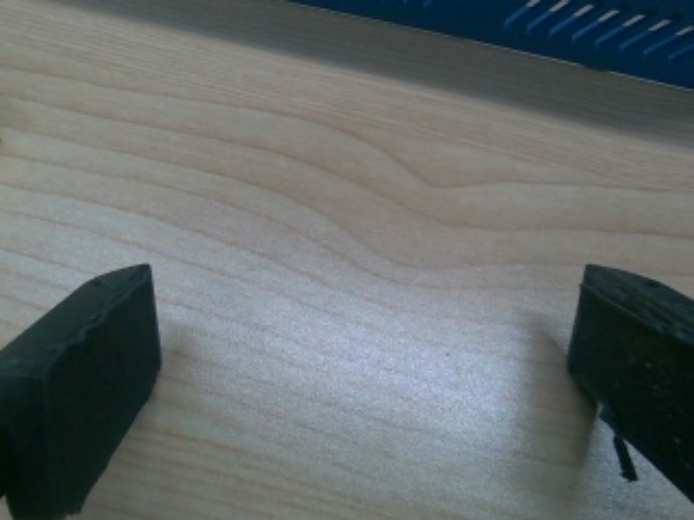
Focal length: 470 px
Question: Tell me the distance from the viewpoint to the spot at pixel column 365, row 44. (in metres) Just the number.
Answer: 0.145

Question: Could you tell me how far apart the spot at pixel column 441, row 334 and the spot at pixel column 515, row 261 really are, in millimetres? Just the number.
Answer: 26

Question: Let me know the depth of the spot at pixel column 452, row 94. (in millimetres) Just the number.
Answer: 136

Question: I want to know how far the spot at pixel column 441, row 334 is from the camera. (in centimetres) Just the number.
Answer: 10.3

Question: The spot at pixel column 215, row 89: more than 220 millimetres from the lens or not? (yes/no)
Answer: No

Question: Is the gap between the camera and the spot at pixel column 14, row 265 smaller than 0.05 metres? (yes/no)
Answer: No

